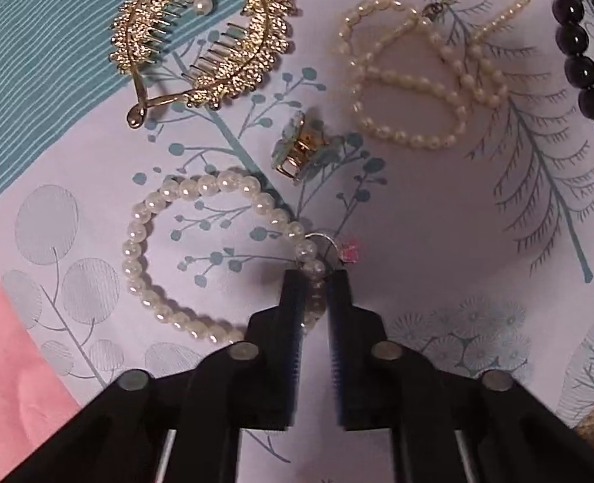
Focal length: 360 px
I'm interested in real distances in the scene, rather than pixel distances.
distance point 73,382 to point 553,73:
26.8 cm.
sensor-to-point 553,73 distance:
11.6 cm.
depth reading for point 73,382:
14.6 cm.
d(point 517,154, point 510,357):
9.2 cm.
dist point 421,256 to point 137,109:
11.7 cm.
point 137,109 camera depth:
11.3 cm.
